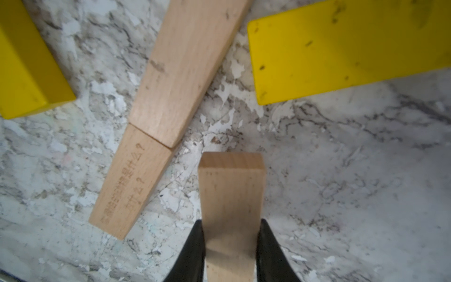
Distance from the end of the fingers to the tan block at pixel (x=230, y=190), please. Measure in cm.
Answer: 3.8cm.
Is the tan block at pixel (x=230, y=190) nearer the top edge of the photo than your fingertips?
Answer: Yes.
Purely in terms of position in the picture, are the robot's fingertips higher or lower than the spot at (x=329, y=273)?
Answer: Higher.
